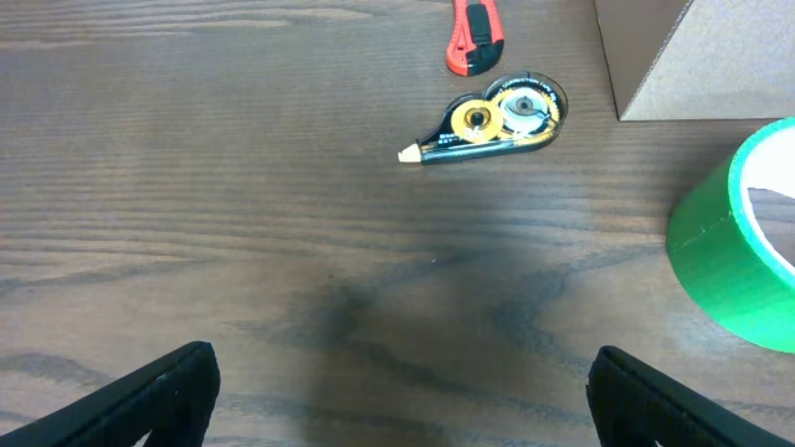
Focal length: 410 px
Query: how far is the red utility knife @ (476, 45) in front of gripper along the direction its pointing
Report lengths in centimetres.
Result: For the fingertips to be even with the red utility knife @ (476, 45), the arm must advance 21.9 cm.
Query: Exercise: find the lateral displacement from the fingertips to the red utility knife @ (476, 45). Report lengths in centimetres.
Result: The left/right gap between the gripper fingers and the red utility knife @ (476, 45) measures 5.1 cm to the right.
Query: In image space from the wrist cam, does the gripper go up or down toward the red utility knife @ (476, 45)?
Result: From the wrist cam's viewpoint, getting the tool on the red utility knife @ (476, 45) means going up.
